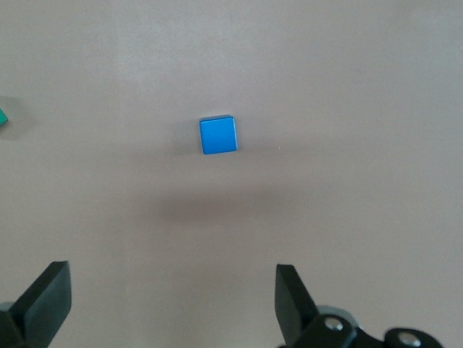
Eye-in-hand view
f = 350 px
Question: Jaw opening for the blue cube near (x=217, y=129)?
Answer: roughly 0.050 m

Question: How far into the scene is the blue cube near (x=217, y=129), counting from the camera?
Answer: Depth: 0.506 m.

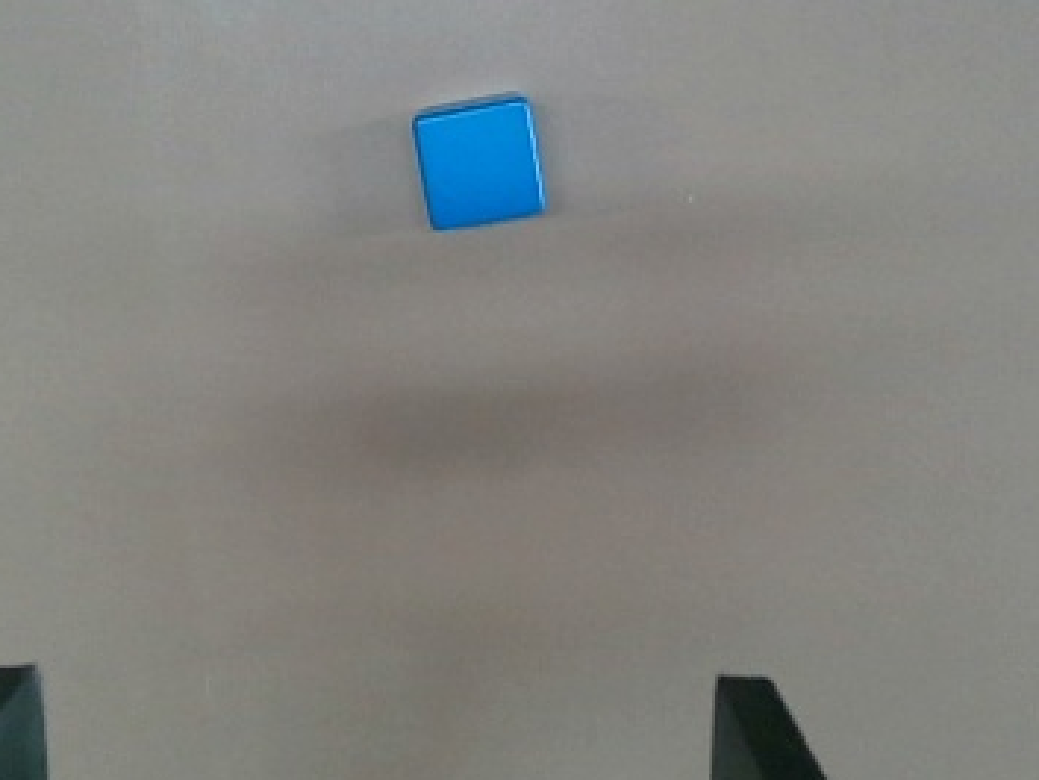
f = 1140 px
Question: How far into the scene is the blue cube near (x=478, y=160), counting from the camera?
Answer: Depth: 0.488 m.

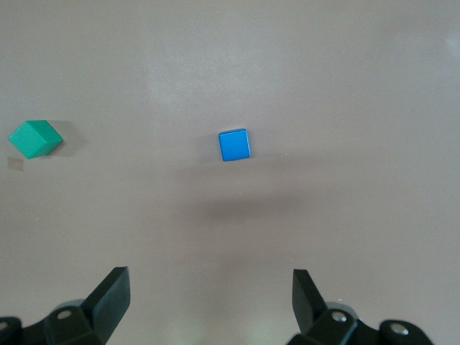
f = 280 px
Question: How far into the scene is the blue cube near (x=233, y=140), counting from the camera?
Answer: Depth: 0.490 m.

